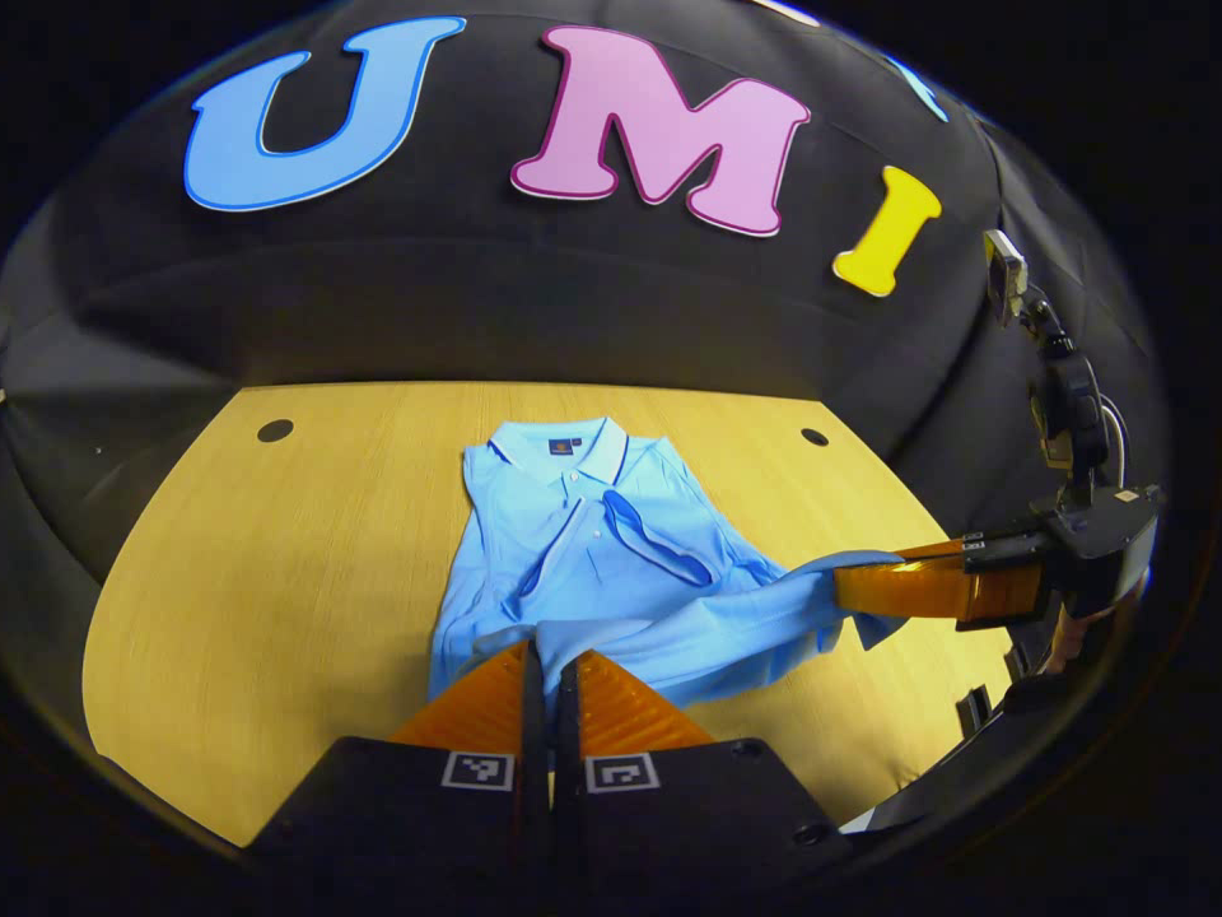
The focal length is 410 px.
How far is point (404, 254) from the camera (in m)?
0.38
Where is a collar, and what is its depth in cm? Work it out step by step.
Pixel: (521, 437)
Edge pixels: (494, 449), (625, 451)
Apparent size = √((625 - 494)² + (451 - 449)²) = 131 px
Real size ≈ 14.7 cm
Depth = focal length × real size / apparent size = 410 × 14.7 / 131 = 46.0 cm
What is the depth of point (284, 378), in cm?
50.4
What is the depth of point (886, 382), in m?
0.60
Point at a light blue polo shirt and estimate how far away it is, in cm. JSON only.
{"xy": [605, 564], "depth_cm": 34.3}
